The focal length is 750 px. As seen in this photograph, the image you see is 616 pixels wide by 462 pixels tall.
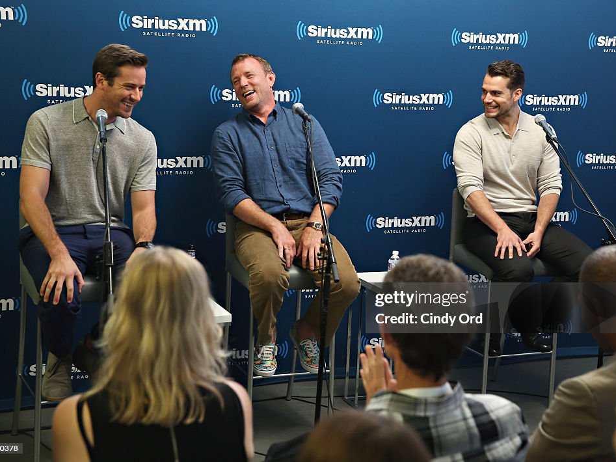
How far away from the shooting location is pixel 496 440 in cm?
148

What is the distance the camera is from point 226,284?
3.75 meters

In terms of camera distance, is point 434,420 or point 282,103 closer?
point 434,420

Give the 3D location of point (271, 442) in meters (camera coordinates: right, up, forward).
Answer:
(-0.15, -0.89, 3.15)

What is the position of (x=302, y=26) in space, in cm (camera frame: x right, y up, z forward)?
(-3, 100, 367)

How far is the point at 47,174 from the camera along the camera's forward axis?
300cm

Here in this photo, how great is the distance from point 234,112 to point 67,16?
0.87 metres

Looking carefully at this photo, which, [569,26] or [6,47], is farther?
[569,26]

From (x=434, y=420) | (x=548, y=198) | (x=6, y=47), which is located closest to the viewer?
(x=434, y=420)

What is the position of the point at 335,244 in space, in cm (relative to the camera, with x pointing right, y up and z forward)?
(12, -6, 338)

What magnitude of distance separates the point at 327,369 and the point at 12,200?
1.62 m

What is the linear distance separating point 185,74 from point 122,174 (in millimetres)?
625

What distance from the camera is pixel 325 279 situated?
107 inches

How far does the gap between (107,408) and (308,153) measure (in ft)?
7.32

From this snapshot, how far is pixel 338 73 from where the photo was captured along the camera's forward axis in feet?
12.4

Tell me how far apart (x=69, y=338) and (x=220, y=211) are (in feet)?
3.63

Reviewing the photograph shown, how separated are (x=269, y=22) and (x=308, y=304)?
1454mm

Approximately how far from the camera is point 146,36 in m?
3.41

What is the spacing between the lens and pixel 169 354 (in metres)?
1.55

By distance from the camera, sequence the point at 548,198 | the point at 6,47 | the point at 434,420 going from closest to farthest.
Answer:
the point at 434,420
the point at 6,47
the point at 548,198

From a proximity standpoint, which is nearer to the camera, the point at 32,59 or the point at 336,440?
the point at 336,440

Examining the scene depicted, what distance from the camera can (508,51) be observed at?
404 cm

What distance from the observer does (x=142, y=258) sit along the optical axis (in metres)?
1.61
